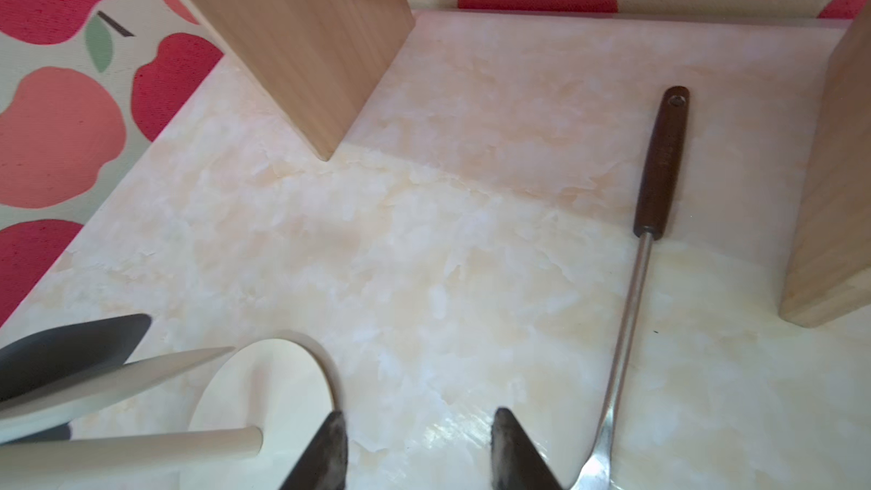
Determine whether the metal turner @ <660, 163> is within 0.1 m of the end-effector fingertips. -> No
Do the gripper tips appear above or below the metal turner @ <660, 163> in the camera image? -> Below
